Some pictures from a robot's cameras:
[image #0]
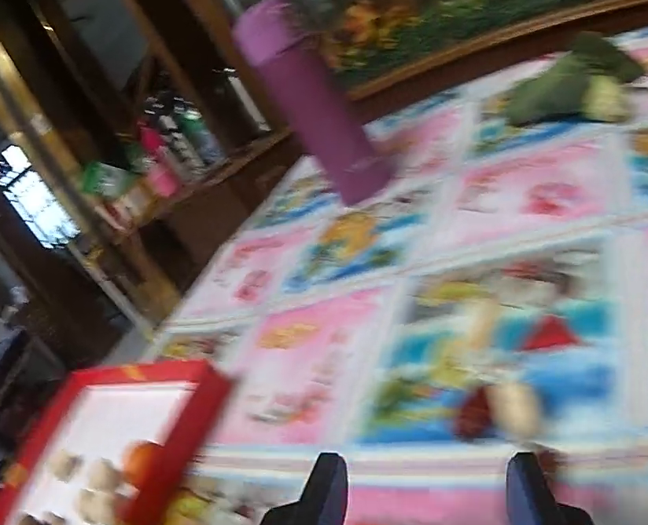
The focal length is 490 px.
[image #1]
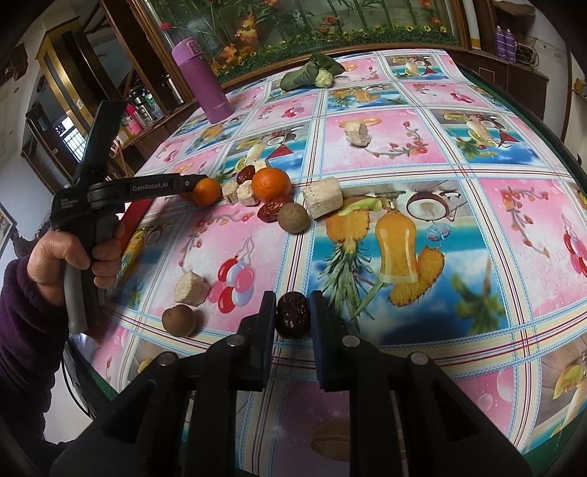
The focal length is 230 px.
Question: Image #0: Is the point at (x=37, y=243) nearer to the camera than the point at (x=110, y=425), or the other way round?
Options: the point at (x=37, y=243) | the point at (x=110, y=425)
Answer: the point at (x=110, y=425)

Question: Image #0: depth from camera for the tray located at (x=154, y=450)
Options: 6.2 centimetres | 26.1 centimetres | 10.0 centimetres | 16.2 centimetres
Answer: 26.1 centimetres

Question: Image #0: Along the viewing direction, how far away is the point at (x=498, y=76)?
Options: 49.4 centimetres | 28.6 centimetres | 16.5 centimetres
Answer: 49.4 centimetres

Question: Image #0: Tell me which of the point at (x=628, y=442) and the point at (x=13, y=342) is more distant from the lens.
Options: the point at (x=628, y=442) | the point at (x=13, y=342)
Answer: the point at (x=13, y=342)

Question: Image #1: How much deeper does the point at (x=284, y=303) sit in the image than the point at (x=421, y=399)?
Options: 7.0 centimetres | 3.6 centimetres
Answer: 7.0 centimetres

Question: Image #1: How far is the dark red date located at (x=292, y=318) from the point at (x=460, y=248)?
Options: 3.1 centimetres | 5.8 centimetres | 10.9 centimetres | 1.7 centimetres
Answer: 10.9 centimetres

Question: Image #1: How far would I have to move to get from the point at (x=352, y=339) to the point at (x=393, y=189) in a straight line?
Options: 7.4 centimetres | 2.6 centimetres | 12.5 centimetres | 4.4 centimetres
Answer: 12.5 centimetres

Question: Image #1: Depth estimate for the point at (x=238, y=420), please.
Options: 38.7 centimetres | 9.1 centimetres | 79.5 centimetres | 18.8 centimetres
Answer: 9.1 centimetres

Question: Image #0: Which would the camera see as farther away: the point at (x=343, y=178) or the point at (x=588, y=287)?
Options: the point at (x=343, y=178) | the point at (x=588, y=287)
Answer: the point at (x=343, y=178)

